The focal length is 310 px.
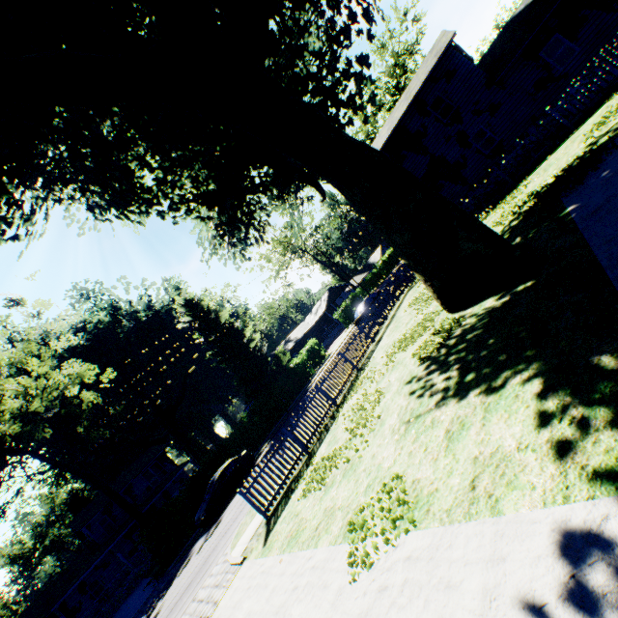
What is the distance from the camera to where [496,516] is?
3.15 meters

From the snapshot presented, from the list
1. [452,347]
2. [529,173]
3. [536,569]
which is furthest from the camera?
[529,173]

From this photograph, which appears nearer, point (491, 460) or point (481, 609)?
point (481, 609)

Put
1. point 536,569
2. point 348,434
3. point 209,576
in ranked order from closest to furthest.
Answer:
point 536,569 → point 348,434 → point 209,576

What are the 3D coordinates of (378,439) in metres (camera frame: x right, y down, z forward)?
(1.57, 2.97, 7.01)

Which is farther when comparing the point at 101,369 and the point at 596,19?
the point at 101,369

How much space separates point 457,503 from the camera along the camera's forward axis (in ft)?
12.2

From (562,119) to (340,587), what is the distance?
18780mm

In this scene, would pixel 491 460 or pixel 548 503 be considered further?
pixel 491 460

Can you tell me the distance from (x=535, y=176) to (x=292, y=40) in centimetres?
1209

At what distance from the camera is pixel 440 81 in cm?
1989

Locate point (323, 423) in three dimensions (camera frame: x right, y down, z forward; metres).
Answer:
(0.61, 4.64, 12.53)

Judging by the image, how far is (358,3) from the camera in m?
10.8

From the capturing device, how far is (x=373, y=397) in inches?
376

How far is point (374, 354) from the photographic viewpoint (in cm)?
1446

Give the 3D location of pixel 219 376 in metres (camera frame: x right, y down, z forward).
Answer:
(-17.93, 13.47, 62.03)

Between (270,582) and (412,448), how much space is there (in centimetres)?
414

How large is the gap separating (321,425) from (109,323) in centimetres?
4775

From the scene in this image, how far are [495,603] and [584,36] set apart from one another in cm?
2519

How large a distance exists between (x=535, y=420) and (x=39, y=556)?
9571cm

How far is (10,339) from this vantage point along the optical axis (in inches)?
1484

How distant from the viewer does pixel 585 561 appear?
228 centimetres

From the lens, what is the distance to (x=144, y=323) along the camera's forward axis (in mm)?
46344
